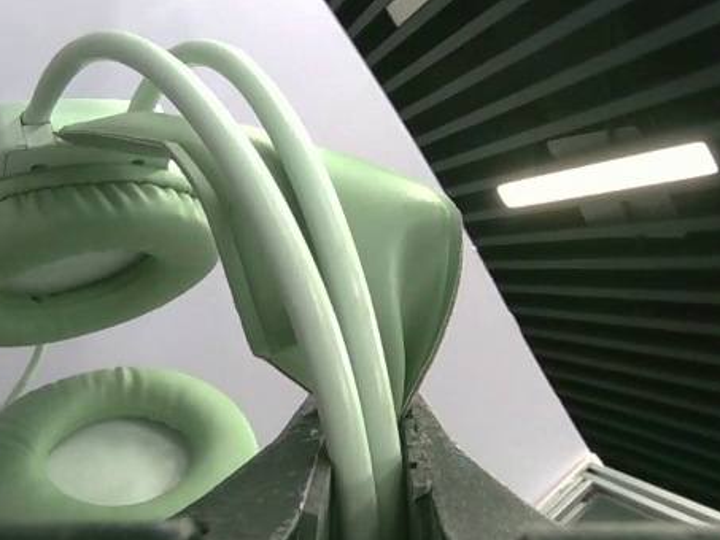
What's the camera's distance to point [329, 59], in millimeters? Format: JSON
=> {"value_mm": 844}
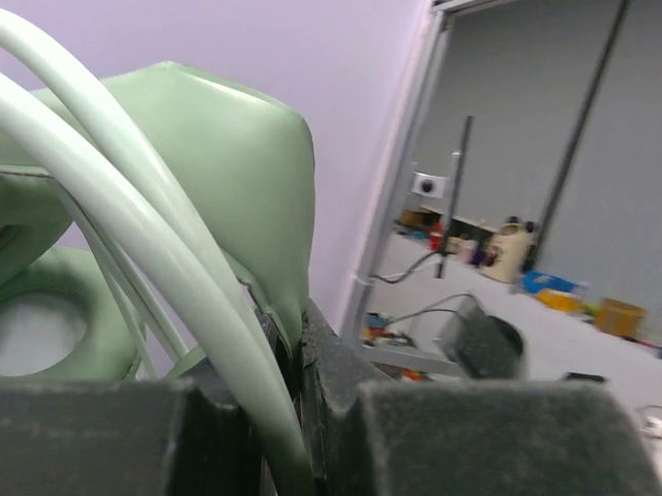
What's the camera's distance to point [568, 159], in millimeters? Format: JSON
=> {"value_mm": 2803}
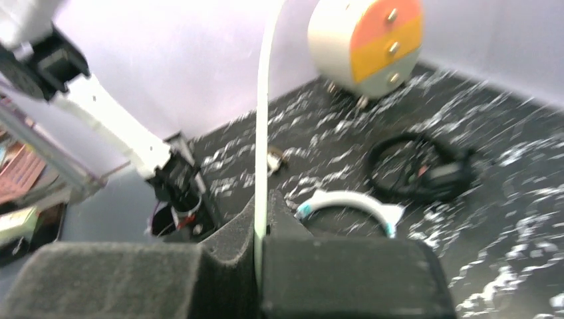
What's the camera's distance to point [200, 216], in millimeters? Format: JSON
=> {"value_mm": 624}
